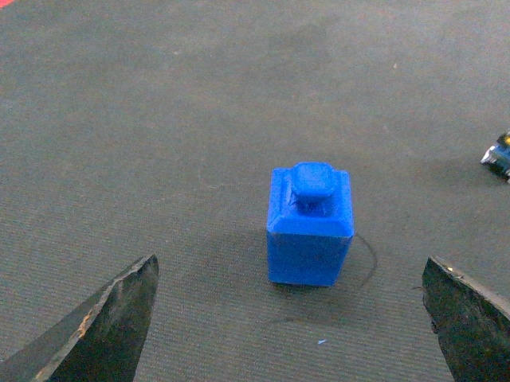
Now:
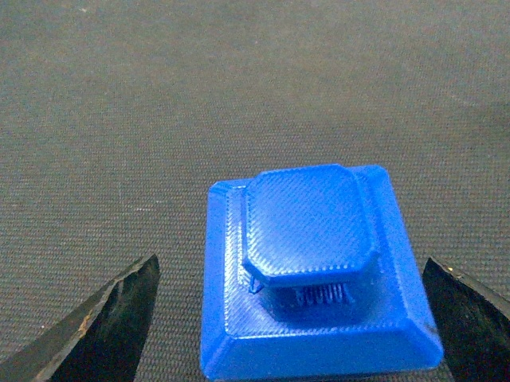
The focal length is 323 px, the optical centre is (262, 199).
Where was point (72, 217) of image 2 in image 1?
[170, 185]
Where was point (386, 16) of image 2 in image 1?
[381, 93]
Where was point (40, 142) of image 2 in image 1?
[147, 138]
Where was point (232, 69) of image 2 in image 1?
[275, 112]
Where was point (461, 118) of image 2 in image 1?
[412, 164]
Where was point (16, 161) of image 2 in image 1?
[132, 147]
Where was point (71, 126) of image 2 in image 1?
[167, 131]
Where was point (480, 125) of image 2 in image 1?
[422, 170]
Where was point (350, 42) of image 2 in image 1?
[354, 106]
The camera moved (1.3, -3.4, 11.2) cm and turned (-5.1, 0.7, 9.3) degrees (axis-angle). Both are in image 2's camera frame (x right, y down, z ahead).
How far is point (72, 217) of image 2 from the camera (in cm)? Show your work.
Same point in image 1: (170, 185)
Lens distortion: small
Corrected for the turn = (170, 185) rotated by (5.1, -0.7, -9.3) degrees = (162, 172)
Shift in x = 162 - 72 = 90 px
Pixels from centre = 162 - 262 = -100 px
Depth = (focal length * move right - pixels from centre * move ahead) / shift = (323 * 1.3 - (-100) * 11.2) / 90 = (419.9 - (-1120)) / 90 = 1539.9 / 90 = 17.1 cm
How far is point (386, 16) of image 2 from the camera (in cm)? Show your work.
Same point in image 1: (381, 93)
Lens distortion: small
Corrected for the turn = (381, 93) rotated by (5.1, -0.7, -9.3) degrees = (359, 42)
Shift in x = 359 - 386 = -27 px
Pixels from centre = 359 - 262 = 97 px
Depth = (focal length * move right - pixels from centre * move ahead) / shift = (323 * 1.3 - 97 * 11.2) / (-27) = (419.9 - 1086.4) / (-27) = -666.5 / (-27) = 24.7 cm
